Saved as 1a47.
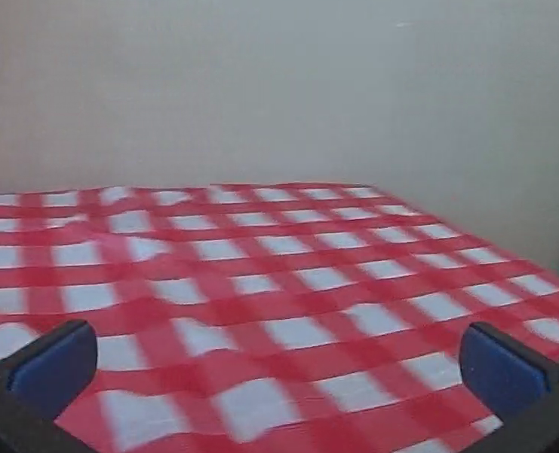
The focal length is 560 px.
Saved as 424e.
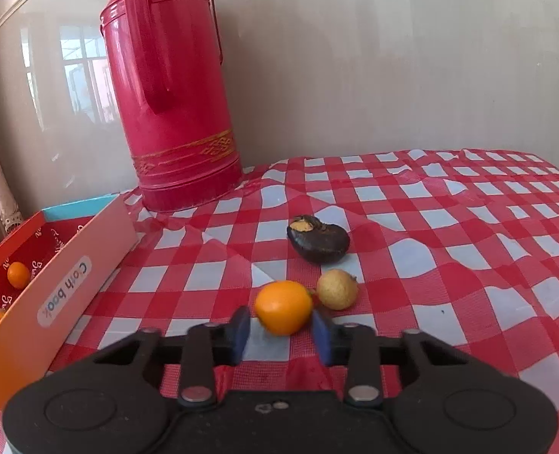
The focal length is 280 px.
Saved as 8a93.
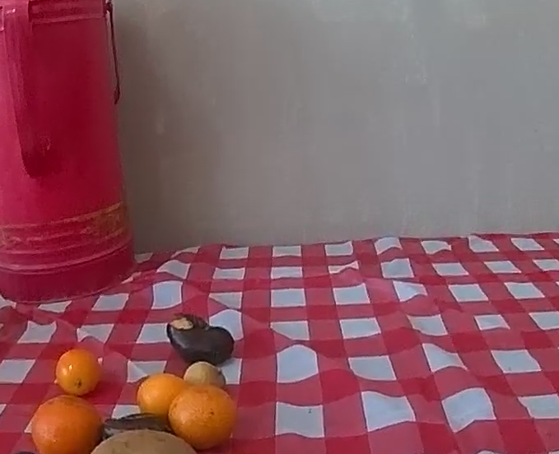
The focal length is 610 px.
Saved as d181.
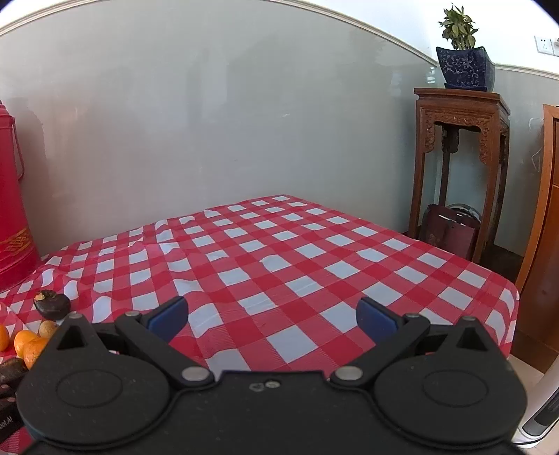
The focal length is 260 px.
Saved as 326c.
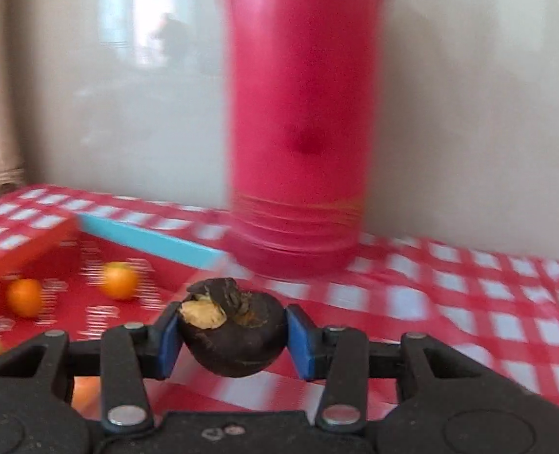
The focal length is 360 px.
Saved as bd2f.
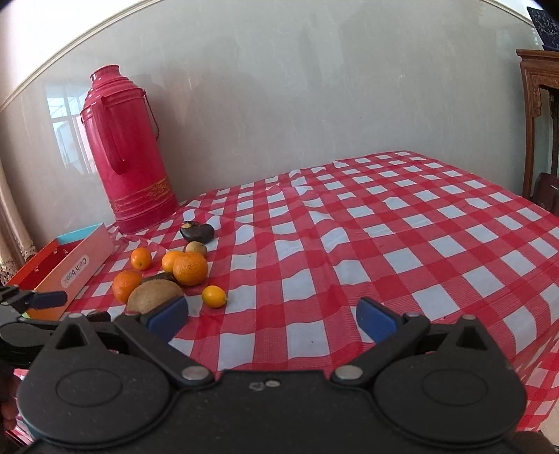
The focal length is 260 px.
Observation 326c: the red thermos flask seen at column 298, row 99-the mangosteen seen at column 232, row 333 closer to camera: The mangosteen.
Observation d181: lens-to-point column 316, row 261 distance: 32.2 centimetres.
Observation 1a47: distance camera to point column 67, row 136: 51.1 centimetres.
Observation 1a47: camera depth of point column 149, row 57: 52.3 centimetres.
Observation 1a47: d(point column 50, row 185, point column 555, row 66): 75.7 centimetres.
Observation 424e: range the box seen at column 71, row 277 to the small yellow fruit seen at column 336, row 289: 20.8 centimetres.
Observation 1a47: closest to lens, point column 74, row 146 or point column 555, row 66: Point column 74, row 146.
